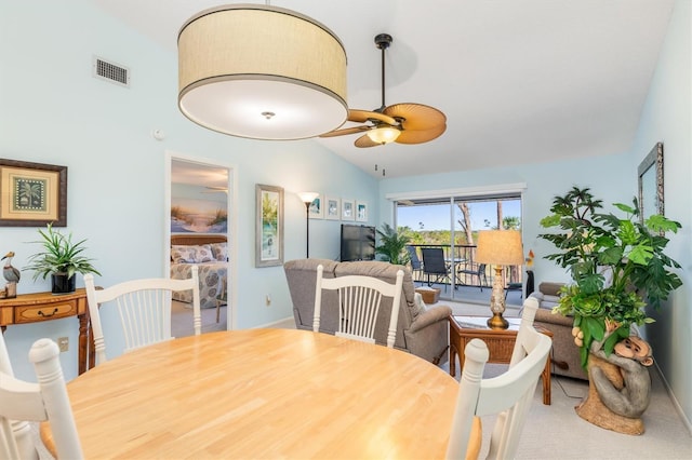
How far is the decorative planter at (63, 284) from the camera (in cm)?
262.5
